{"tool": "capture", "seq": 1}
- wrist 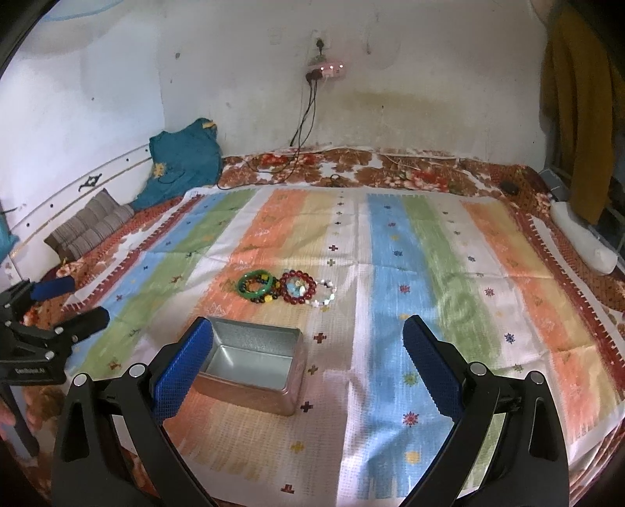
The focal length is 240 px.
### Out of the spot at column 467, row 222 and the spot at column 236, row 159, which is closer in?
The spot at column 467, row 222

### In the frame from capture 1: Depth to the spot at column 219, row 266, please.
Approximately 0.50 meters

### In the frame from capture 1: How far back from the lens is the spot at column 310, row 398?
Approximately 0.26 meters

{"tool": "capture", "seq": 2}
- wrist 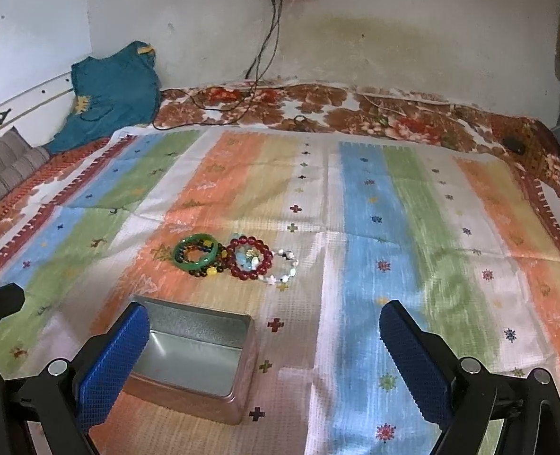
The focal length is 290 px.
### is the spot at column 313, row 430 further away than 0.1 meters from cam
Yes

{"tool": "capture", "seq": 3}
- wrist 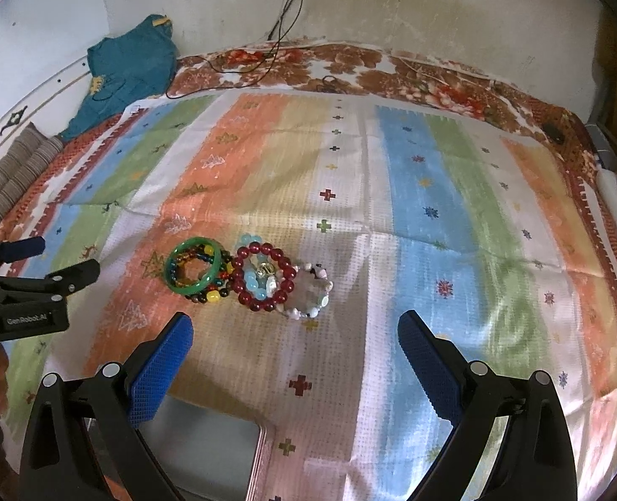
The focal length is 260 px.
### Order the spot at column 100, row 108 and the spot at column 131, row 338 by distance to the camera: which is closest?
The spot at column 131, row 338

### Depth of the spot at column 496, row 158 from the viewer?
Approximately 0.42 meters

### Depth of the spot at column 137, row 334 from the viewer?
Approximately 0.22 meters

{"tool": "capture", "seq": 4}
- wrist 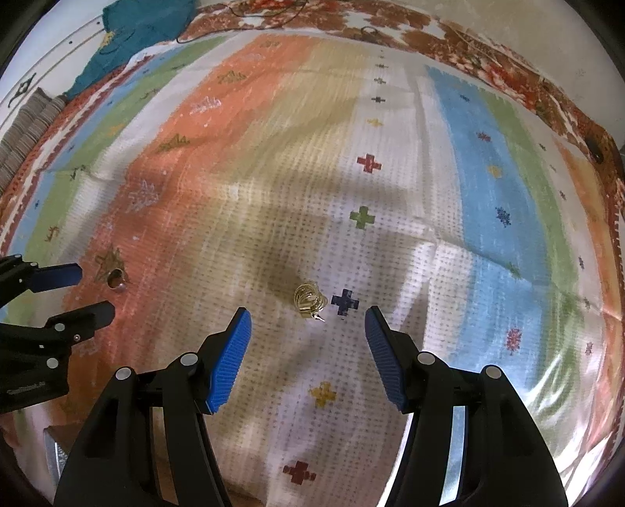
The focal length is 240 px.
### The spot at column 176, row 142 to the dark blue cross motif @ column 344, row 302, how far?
Approximately 0.22 meters

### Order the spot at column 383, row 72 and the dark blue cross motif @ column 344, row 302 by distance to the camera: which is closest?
The dark blue cross motif @ column 344, row 302

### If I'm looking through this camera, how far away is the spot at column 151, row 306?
Approximately 0.14 meters

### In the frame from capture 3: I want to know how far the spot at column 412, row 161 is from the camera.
Approximately 0.38 meters

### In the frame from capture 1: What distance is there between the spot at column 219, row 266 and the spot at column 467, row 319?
Approximately 0.50 meters

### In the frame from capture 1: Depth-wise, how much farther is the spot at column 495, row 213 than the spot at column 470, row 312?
Approximately 0.28 meters

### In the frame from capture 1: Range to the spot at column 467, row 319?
Approximately 0.34 meters

